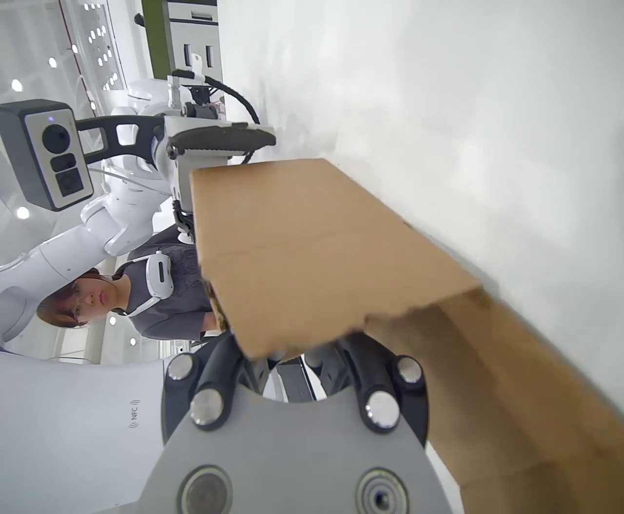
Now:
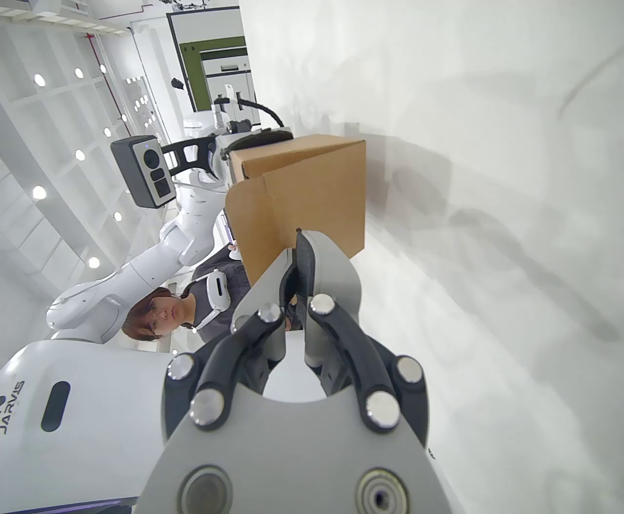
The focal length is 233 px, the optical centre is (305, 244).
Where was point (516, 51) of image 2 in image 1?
out of view
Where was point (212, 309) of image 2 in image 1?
[151, 296]
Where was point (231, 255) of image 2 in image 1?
[180, 237]
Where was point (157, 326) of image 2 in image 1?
[80, 313]
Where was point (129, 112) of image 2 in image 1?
[81, 42]
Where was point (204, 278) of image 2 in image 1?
[143, 260]
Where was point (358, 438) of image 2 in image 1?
on the gripper
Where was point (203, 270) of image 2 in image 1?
[142, 250]
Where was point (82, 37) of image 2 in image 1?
out of view
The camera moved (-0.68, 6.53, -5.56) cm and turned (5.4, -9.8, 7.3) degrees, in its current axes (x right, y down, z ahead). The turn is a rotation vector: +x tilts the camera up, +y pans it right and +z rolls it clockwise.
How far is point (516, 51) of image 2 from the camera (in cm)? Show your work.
Match in image 1: out of view, so can't triangulate
Depth by eye ≈ 7.1 cm
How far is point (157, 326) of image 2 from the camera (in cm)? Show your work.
Match in image 1: (80, 313)
Lens distortion: too large to triangulate
Depth by eye ≈ 82.4 cm
